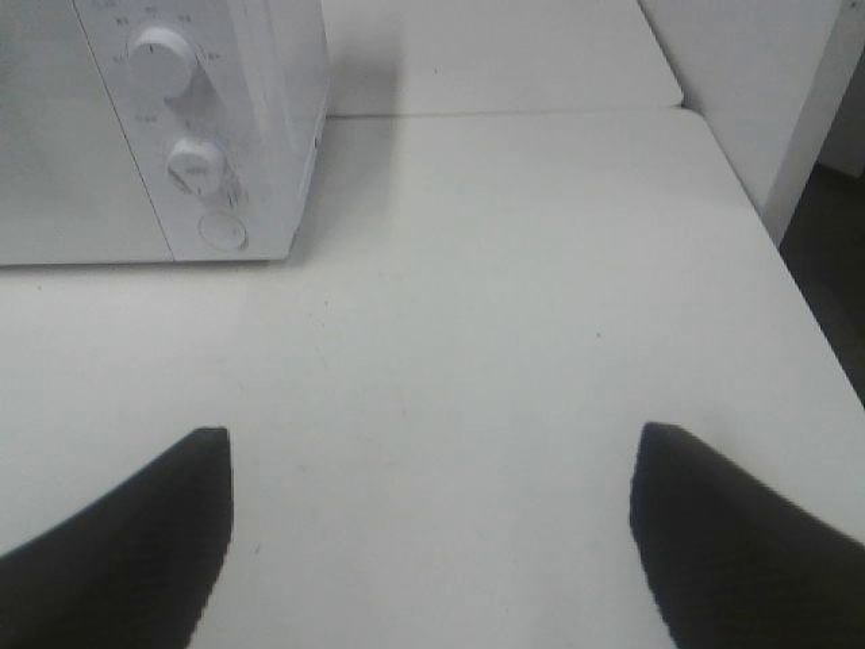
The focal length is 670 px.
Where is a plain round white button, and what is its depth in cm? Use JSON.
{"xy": [220, 229], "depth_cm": 52.1}
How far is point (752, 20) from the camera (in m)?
0.60
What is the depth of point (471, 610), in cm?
36.4
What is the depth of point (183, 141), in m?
0.47
